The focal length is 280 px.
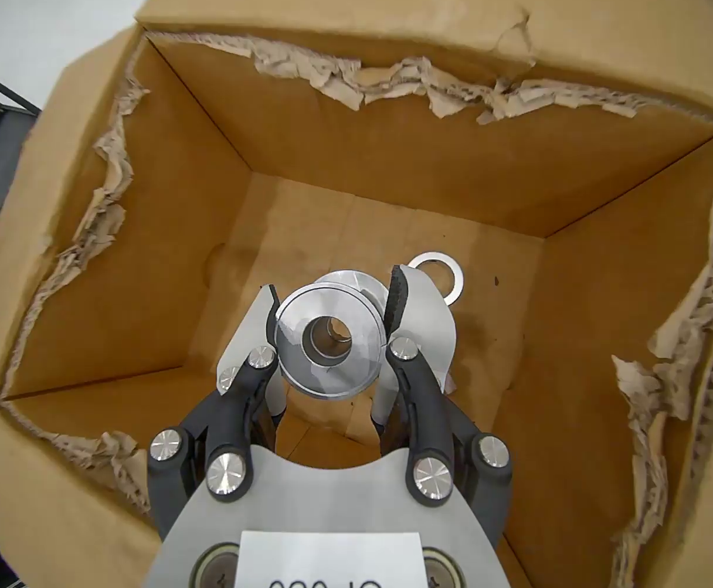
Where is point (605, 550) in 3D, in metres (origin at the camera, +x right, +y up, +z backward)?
(0.103, -0.106, -0.107)

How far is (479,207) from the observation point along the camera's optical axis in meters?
0.235

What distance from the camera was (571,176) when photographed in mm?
166

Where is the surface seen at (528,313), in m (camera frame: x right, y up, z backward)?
(0.145, -0.018, -0.243)

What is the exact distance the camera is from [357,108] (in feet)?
0.470

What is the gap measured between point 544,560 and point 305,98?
283 mm

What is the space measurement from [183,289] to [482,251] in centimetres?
27.0

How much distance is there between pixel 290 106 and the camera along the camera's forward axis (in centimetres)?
16.8

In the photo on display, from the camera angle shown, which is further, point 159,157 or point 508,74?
point 159,157

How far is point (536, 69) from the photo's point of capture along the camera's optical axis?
4.30 inches

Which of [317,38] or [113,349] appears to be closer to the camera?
[317,38]

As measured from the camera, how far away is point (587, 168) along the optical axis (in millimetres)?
155

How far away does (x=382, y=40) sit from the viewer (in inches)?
4.57

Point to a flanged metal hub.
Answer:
[330,358]

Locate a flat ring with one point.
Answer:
(444, 271)

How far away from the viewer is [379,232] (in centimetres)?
26.9

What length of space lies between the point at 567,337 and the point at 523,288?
0.243ft

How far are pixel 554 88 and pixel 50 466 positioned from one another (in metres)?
0.284

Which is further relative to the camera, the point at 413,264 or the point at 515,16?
the point at 413,264
